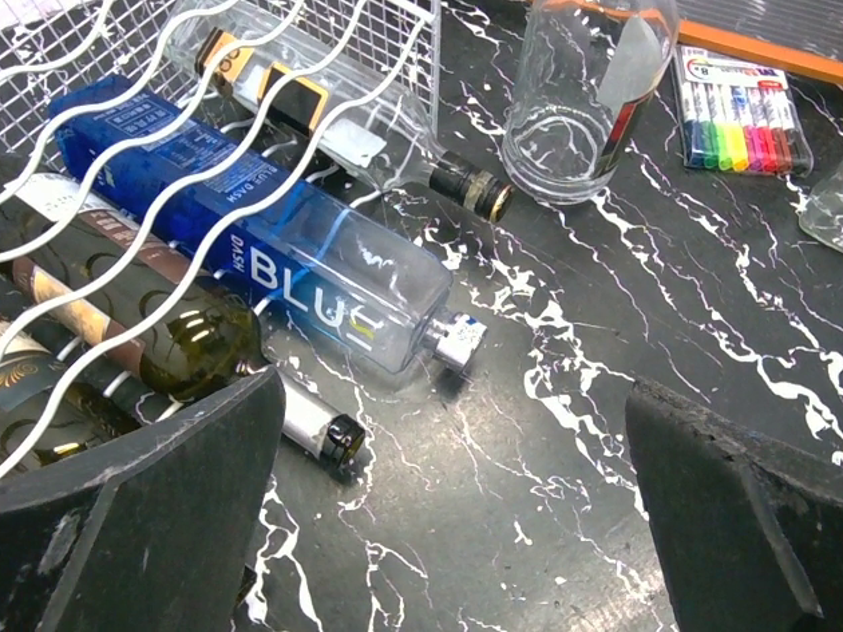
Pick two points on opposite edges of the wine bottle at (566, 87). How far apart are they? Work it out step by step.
True size ≈ 8.4 cm
Edge pixels: (517, 77), (644, 104)
Size in pixels = √((644 - 517)² + (104 - 77)²) = 130 px
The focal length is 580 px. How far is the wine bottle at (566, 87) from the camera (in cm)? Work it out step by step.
Depth = focal length × true size / size in pixels = 580 × 8.4 / 130 = 37.5 cm
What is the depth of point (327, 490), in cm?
35.9
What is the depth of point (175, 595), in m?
0.095
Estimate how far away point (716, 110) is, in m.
0.495
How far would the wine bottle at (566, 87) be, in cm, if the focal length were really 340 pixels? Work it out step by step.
Depth = focal length × true size / size in pixels = 340 × 8.4 / 130 = 22.0 cm
